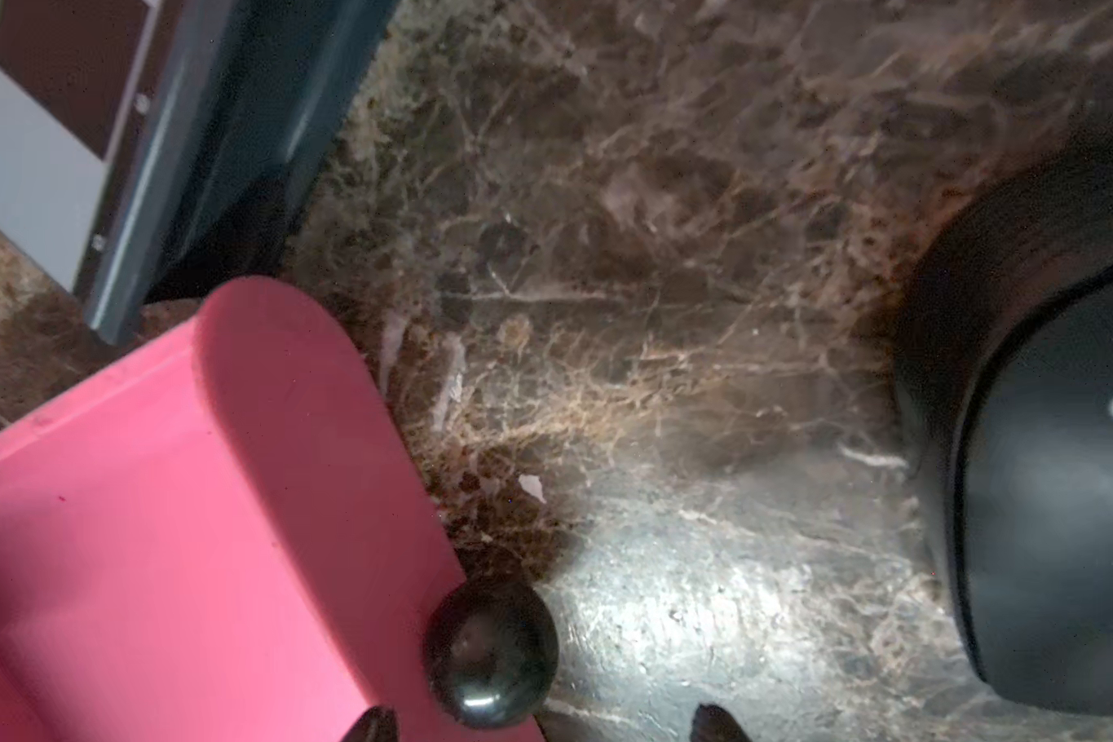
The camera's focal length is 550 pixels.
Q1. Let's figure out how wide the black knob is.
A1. ~0.030 m

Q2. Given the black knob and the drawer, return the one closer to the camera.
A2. The black knob

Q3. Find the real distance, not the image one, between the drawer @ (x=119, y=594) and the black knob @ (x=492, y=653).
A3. ~0.136 m

